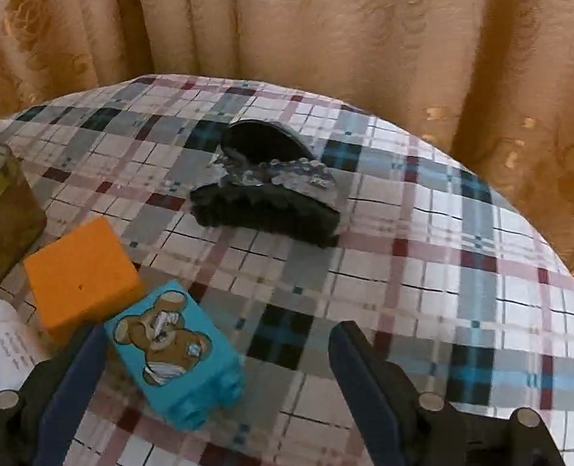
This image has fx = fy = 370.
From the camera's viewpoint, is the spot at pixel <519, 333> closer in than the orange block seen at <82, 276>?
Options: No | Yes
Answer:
No
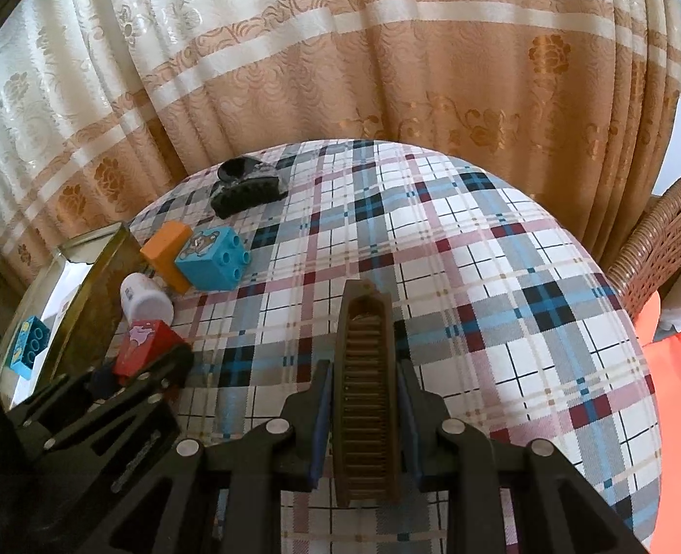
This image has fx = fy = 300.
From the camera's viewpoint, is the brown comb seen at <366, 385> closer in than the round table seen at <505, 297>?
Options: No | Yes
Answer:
Yes
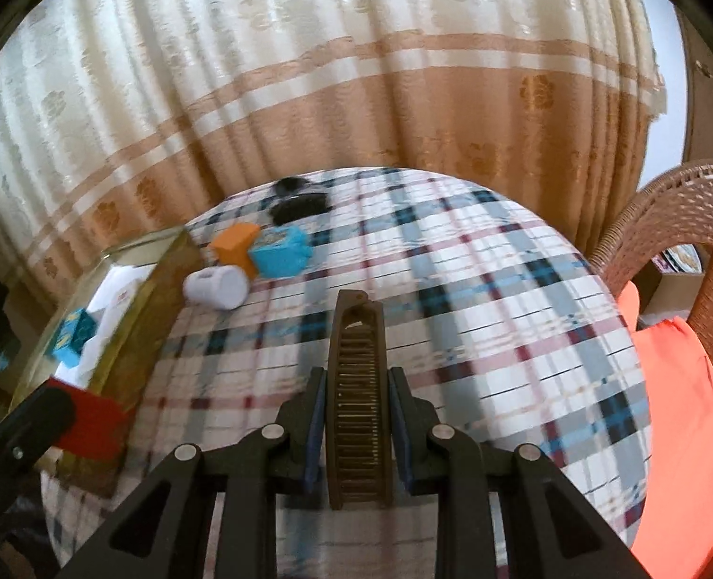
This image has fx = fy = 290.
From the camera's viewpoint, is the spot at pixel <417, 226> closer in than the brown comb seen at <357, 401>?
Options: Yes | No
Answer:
No
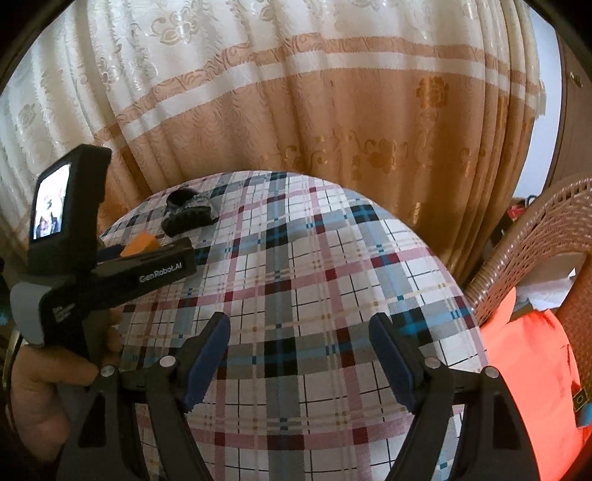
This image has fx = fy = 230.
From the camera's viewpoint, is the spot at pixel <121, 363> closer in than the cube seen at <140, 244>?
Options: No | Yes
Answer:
Yes
